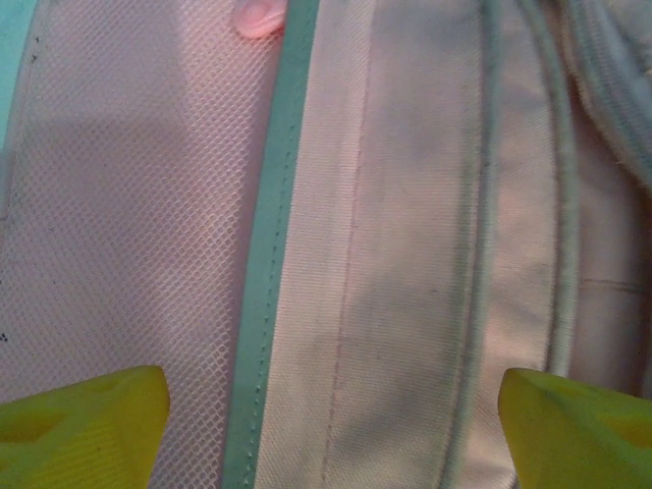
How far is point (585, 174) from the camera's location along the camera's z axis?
121 millimetres

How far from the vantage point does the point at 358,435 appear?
4.16 inches

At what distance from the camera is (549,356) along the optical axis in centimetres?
11.1

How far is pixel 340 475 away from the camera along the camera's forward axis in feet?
0.345

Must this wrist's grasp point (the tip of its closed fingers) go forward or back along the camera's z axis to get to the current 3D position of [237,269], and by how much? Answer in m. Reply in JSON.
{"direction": "forward", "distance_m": 0.025}

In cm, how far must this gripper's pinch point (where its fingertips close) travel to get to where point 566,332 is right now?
6.9

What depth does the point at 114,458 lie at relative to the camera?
0.239ft

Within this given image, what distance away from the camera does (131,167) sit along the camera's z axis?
0.129 m

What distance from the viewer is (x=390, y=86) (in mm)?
119

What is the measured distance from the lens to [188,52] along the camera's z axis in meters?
0.132

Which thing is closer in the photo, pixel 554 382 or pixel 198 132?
pixel 554 382

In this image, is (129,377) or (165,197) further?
(165,197)

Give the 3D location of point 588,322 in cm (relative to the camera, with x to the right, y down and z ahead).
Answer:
(7.7, 2.3, 11.6)

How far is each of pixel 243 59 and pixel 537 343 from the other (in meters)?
0.125

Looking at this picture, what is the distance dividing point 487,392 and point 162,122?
0.129 metres

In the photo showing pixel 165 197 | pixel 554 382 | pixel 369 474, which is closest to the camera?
pixel 554 382

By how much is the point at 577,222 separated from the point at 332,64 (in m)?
0.086

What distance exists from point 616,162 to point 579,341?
57 mm

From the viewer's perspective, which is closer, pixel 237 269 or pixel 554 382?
pixel 554 382

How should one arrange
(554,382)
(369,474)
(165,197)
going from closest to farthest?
(554,382) < (369,474) < (165,197)

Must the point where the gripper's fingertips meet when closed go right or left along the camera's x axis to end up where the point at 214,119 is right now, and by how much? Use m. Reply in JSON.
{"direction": "left", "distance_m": 0.037}

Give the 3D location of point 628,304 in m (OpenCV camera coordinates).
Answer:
(0.089, 0.018, 0.116)

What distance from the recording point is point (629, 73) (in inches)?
4.58

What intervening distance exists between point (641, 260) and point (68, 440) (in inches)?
5.76

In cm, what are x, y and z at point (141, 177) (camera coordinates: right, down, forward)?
(-6.0, -2.2, 12.8)

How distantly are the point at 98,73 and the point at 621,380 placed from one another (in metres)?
0.195

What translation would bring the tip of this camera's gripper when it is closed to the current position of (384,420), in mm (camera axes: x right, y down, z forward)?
(14, 13, 13)
